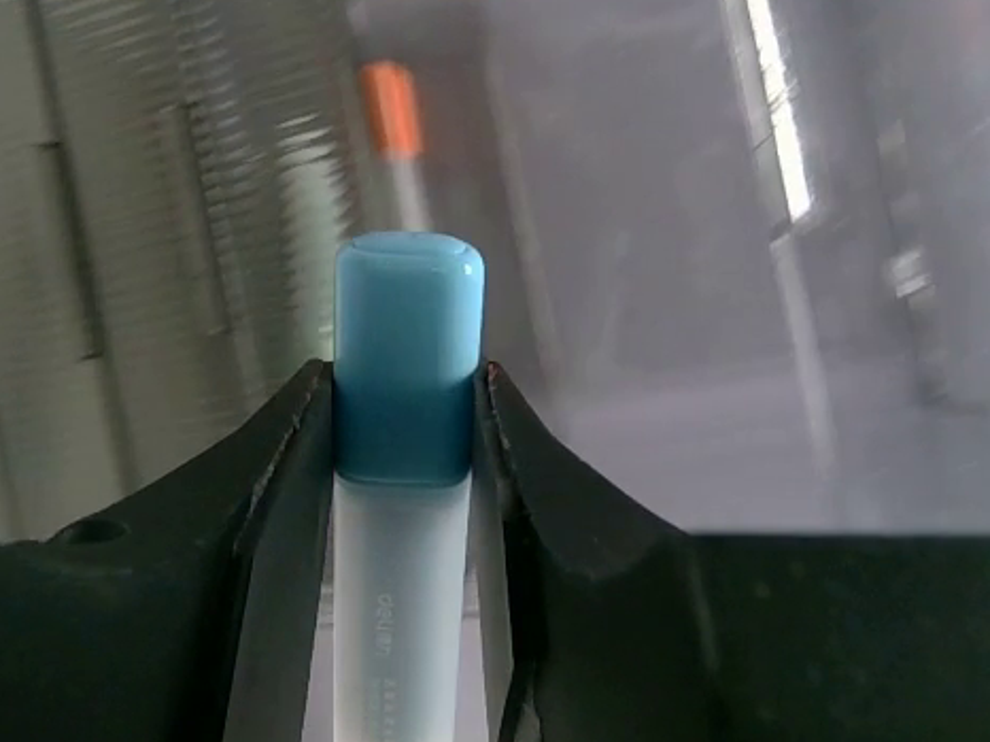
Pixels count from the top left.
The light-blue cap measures 2.3 centimetres across.
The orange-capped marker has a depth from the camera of 39.1 centimetres.
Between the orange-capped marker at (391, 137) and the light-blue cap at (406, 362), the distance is 27.2 centimetres.
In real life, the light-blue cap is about 4.1 centimetres long.
